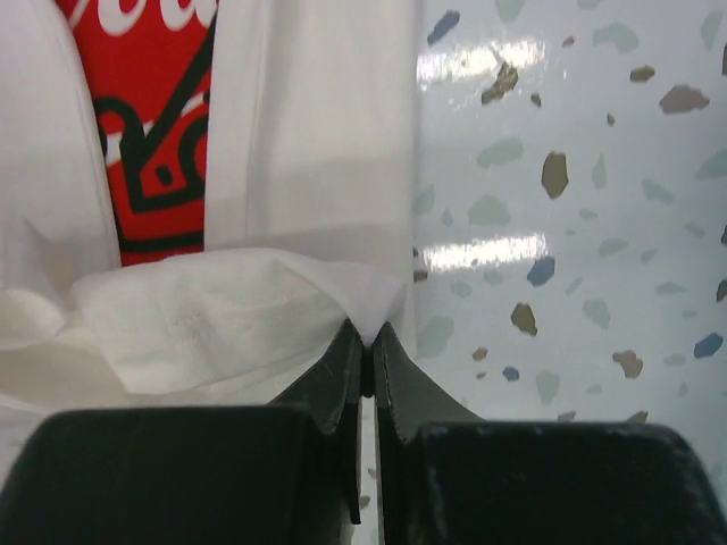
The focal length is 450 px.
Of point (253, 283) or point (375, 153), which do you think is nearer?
point (253, 283)

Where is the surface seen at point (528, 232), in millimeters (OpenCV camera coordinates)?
(74, -22, 210)

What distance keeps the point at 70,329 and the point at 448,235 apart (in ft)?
0.541

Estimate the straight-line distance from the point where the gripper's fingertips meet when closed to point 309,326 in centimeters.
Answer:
2.0

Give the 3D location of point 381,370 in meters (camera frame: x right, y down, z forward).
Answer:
(0.002, 0.021, 0.101)

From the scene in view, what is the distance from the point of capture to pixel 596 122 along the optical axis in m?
0.195

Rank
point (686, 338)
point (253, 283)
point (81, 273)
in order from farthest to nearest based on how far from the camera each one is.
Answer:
point (686, 338) > point (81, 273) > point (253, 283)

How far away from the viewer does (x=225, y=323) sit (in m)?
0.155

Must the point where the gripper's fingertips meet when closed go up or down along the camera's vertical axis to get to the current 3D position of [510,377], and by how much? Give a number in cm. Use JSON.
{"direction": "down", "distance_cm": 3.4}

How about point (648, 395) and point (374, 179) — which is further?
point (648, 395)

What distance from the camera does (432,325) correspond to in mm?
224

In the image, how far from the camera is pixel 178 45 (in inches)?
7.25

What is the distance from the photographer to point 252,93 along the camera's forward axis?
0.185m

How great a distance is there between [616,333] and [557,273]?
0.047 meters

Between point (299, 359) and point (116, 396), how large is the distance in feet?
0.283

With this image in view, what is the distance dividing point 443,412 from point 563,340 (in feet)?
0.706

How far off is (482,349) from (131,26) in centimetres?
21.4

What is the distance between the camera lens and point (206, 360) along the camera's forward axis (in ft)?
0.524

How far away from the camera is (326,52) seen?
0.598 feet

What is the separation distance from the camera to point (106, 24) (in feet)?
0.596

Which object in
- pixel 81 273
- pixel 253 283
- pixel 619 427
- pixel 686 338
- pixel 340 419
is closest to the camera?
pixel 619 427

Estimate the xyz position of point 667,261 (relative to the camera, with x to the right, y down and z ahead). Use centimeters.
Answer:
(14.3, -0.9, 21.5)

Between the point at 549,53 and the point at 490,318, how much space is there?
0.399 feet

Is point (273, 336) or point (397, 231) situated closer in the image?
point (273, 336)

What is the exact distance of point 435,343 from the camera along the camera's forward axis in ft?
0.747

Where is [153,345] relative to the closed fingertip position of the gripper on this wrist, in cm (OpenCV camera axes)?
(-7.6, 0.6, 0.8)

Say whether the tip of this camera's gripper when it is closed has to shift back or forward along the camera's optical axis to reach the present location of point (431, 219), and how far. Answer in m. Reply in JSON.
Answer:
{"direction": "forward", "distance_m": 0.059}
